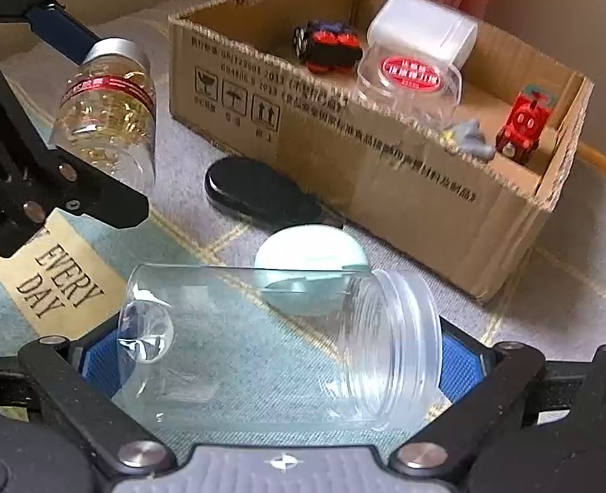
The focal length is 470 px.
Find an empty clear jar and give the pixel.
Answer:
(273, 343)

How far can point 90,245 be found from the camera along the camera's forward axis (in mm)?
242

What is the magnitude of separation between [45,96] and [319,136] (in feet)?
0.740

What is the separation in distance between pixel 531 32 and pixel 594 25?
0.522 feet

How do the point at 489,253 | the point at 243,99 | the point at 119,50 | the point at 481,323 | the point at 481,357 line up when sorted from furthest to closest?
the point at 243,99
the point at 481,323
the point at 489,253
the point at 119,50
the point at 481,357

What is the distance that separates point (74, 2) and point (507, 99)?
18.42 inches

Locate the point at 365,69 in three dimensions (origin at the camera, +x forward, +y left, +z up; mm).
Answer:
(305, -43, 119)

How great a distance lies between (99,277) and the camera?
0.759 ft

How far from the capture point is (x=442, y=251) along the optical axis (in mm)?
251

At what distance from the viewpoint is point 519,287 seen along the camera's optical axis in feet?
0.908

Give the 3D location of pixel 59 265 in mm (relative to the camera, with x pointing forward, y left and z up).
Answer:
(230, 129, -12)

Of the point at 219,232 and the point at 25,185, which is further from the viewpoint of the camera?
the point at 219,232

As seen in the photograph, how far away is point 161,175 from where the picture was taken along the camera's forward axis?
0.939ft

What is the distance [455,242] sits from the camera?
0.243m

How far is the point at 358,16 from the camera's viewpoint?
17.61 inches

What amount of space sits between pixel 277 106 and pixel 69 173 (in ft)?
0.488

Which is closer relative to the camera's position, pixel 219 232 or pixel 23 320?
pixel 23 320

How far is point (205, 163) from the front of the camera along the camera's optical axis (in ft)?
0.984
